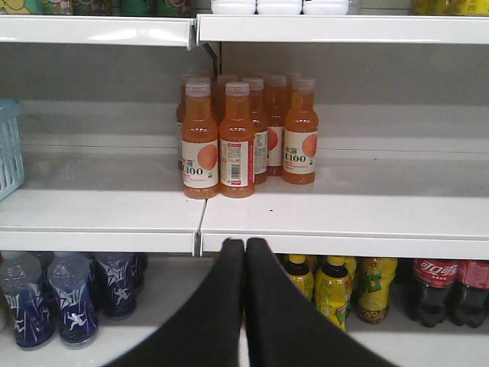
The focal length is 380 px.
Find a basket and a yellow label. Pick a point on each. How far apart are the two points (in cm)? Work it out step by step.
Basket: pixel (12, 179), depth ≈ 67.4 cm
Yellow label: pixel (333, 290), depth ≈ 67.4 cm
Difference across the image ≈ 60.0 cm
Depth difference = 67.4 − 67.4 = 0.0 cm
Total distance = √(difference across the image² + depth difference²) = √(60.0² + 0.0²) = 60.0 cm
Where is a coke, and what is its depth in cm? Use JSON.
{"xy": [433, 274], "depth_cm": 74.2}
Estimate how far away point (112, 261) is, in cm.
75.7
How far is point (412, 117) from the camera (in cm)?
84.7
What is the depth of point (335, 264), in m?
0.675
